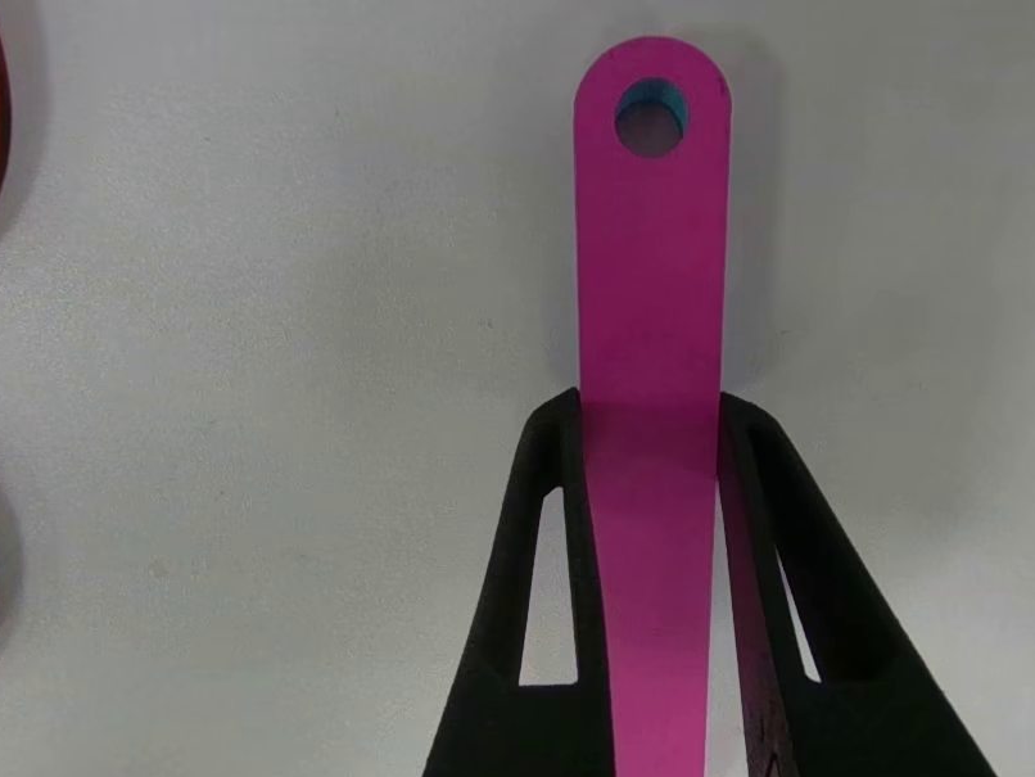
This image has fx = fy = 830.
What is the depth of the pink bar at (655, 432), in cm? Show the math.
Real size ~ 1.8 cm
Endpoints: (584, 432), (718, 432)
Size in pixels = 718 - 584 = 134 px
Depth = focal length * real size / size in pixels = 830 * 1.8 / 134 = 11.1 cm
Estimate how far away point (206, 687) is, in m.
0.15
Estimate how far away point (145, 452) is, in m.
0.13
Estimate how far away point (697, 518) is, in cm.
12.0
